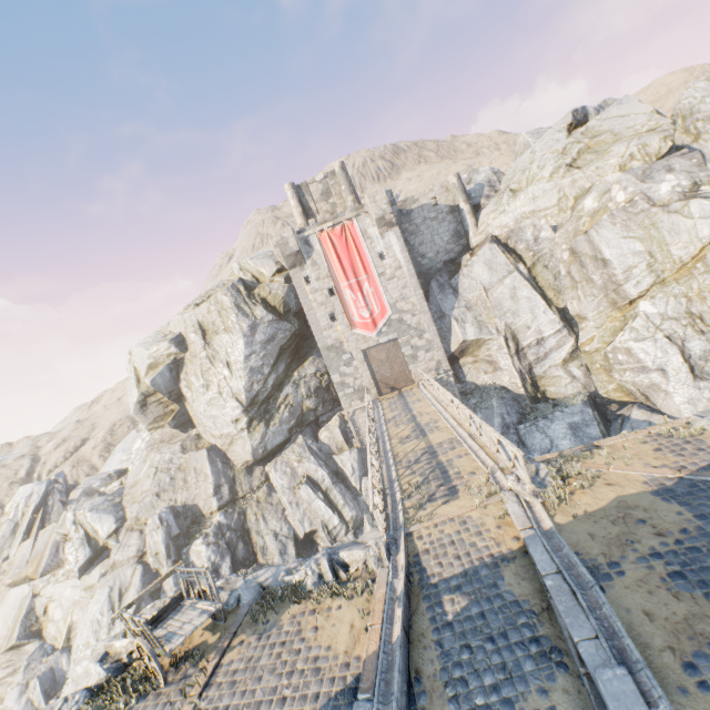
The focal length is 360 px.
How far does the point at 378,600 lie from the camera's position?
7984 mm

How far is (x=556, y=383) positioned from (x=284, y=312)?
829 inches

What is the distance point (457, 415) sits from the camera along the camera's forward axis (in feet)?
55.3

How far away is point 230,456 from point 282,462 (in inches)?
189

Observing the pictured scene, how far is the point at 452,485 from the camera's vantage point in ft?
38.0

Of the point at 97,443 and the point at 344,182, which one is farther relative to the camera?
the point at 97,443

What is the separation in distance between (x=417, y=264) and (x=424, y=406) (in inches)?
553

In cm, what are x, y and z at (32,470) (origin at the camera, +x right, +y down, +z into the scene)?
(-4323, 1555, 4762)

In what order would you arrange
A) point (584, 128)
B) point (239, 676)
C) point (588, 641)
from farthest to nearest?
point (584, 128)
point (239, 676)
point (588, 641)

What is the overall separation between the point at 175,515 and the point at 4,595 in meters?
13.9

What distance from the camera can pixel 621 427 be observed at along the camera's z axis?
20.3 metres

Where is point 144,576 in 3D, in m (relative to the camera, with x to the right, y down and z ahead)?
(-14.53, 15.29, 24.53)

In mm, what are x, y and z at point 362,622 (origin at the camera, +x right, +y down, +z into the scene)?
(158, 5864, 7770)

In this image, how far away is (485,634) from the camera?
705 cm

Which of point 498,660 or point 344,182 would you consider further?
point 344,182

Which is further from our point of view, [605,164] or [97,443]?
[97,443]

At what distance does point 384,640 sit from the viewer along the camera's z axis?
7055 mm

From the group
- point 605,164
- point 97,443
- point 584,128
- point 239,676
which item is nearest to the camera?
point 239,676

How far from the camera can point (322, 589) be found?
912cm

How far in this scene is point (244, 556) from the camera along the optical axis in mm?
25219

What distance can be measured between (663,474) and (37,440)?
8178cm

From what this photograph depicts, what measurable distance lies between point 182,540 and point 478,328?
27052 mm

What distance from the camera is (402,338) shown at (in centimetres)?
2764
